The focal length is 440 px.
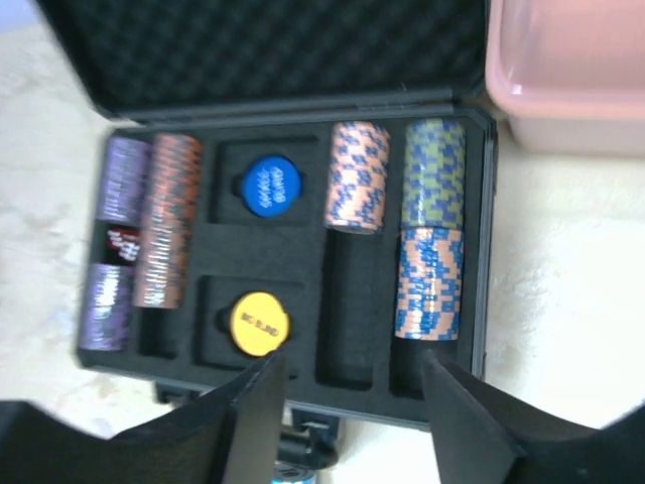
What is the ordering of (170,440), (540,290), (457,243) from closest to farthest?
(170,440) → (457,243) → (540,290)

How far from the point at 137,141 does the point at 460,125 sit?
0.857 feet

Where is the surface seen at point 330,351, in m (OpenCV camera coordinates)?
(0.006, 0.079, 0.317)

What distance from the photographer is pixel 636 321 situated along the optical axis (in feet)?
0.884

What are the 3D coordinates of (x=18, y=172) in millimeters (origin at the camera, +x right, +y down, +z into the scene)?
(-348, -79, 532)

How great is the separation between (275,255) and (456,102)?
0.536 feet

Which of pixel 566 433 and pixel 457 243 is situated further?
pixel 457 243

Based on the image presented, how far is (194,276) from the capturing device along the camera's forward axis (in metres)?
0.349

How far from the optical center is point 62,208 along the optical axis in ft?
1.626

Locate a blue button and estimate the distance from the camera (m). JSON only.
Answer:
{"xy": [270, 186], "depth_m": 0.351}

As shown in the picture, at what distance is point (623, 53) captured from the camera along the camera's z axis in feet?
0.562

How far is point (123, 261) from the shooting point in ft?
1.264

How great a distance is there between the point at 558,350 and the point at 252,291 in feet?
0.745

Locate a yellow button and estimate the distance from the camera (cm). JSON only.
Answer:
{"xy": [259, 324], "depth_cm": 34.1}

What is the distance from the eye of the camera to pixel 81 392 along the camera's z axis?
45.3cm

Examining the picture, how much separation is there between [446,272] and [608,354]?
129 millimetres

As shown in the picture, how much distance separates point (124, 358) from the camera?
36.7 cm

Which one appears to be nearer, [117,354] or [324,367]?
[324,367]

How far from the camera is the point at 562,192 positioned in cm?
29.7
